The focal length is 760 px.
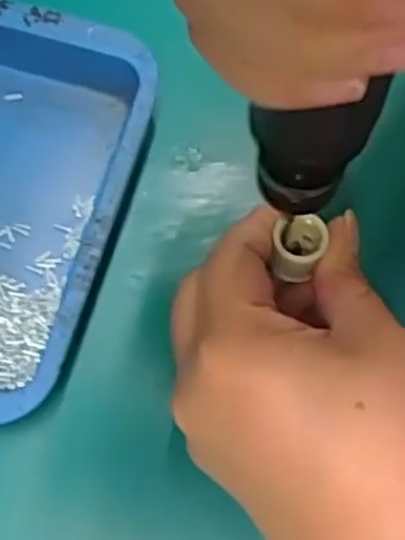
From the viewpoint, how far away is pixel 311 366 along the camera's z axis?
0.690 ft

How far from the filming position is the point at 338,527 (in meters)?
0.20

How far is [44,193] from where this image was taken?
0.30m

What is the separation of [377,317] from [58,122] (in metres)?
0.15

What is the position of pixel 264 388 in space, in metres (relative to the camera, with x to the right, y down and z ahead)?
(0.017, 0.033, 0.208)

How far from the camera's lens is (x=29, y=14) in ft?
0.98

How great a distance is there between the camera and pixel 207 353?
0.21m

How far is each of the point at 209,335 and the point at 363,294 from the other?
5.8cm

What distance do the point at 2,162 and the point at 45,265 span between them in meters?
0.05

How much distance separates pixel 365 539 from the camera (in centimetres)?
19.6

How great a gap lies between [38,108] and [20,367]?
110 mm

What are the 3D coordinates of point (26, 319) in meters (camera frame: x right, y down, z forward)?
(-0.065, 0.018, 0.278)

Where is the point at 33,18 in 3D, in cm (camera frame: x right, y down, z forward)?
(-6.7, -9.9, 29.9)

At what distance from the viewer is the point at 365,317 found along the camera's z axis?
23.7cm

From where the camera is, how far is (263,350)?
212 mm

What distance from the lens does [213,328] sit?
0.711 feet
